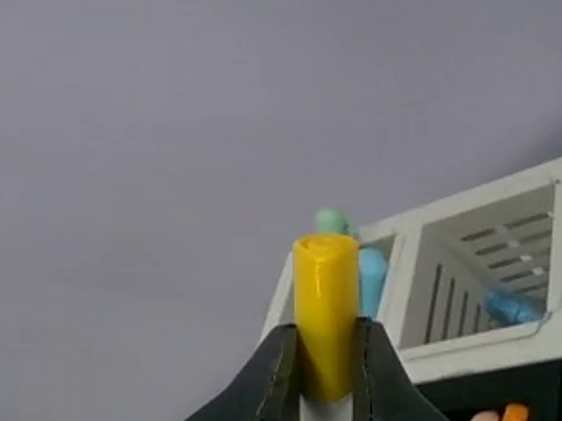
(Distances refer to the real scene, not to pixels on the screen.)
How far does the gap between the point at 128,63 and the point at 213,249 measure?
147 millimetres

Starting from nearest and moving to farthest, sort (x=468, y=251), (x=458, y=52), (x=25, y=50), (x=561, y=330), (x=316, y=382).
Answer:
(x=316, y=382) < (x=561, y=330) < (x=468, y=251) < (x=25, y=50) < (x=458, y=52)

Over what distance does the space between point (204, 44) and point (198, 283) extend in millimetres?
179

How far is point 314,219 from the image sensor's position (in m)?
0.552

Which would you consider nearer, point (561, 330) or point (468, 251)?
point (561, 330)

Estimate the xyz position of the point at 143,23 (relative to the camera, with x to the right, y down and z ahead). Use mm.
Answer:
(-83, -114, 473)

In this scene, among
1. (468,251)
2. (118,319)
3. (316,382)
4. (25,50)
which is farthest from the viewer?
(118,319)

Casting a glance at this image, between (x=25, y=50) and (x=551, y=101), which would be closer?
(x=25, y=50)

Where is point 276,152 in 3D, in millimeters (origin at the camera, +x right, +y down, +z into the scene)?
(-2, -40, 524)

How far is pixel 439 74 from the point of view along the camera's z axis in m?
0.513

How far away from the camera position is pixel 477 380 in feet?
0.942

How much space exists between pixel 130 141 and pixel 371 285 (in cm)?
21.4

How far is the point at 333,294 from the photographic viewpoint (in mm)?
129

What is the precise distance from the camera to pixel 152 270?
555 mm

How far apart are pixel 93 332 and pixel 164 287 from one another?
0.214ft

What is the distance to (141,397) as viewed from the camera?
610 mm

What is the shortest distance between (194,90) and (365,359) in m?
0.398

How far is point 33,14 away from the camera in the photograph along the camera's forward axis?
0.463 m

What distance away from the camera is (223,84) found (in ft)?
1.632

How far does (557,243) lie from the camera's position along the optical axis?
0.302 metres

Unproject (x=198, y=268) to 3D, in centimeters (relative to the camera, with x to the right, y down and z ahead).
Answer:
(-5.9, 4.3, 55.9)

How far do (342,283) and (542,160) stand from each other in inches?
18.34

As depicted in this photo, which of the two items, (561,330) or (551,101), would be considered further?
(551,101)
